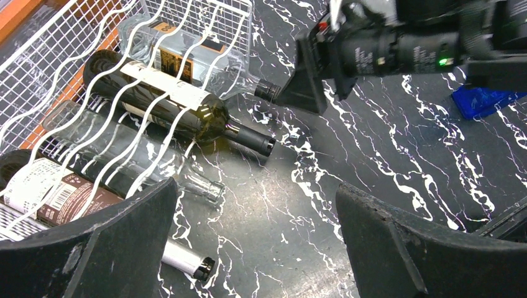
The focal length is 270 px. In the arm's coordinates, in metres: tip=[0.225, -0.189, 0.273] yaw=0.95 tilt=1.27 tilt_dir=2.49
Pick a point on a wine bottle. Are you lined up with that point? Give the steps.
Wine bottle: at (30, 189)
Where the gripper would land, going straight down: (239, 232)
Offset right in the image ~ -0.246 m
Offset up in the image ~ 0.037 m
Image right, in the arm's axes = (cos(yaw), sin(yaw)) = (cos(0.95), sin(0.95)) = (0.582, 0.813)
Image up, in the arm's axes = (-sin(yaw), cos(yaw)) = (-0.813, 0.582)
Move = offset right * image right + offset up * image up = -0.246 * (0.582, 0.813) + 0.037 * (-0.813, 0.582) = (-0.173, -0.178) m
New position = tip + move = (0.225, -0.189) + (-0.173, -0.178) = (0.052, -0.367) m
Length of the move = sqrt((-0.173)**2 + (-0.178)**2) = 0.248 m
Lined up (within 0.02 m)? 0.248 >= 0.02, so no
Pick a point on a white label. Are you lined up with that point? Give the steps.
White label: at (187, 94)
Where the gripper would land, going straight down: (239, 232)
Offset right in the image ~ -0.079 m
Offset up in the image ~ 0.174 m
Image right, in the arm's axes = (cos(yaw), sin(yaw)) = (cos(0.95), sin(0.95)) = (0.582, 0.813)
Image up, in the arm's axes = (-sin(yaw), cos(yaw)) = (-0.813, 0.582)
Move = offset right * image right + offset up * image up = -0.079 * (0.582, 0.813) + 0.174 * (-0.813, 0.582) = (-0.187, 0.037) m
New position = tip + move = (0.225, -0.189) + (-0.187, 0.037) = (0.038, -0.152) m
Length of the move = sqrt((-0.187)**2 + 0.037**2) = 0.191 m
Lined up (within 0.02 m)? 0.191 >= 0.02, so no
